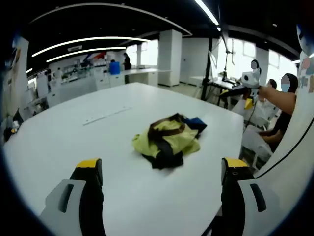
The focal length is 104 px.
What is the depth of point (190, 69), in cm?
439.6
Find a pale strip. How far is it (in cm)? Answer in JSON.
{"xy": [105, 116], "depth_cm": 47.3}
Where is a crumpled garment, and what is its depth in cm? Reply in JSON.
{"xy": [169, 140], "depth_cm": 28.7}
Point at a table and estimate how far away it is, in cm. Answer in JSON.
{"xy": [73, 142], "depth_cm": 29.2}
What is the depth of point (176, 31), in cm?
324.9
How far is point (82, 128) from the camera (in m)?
0.373
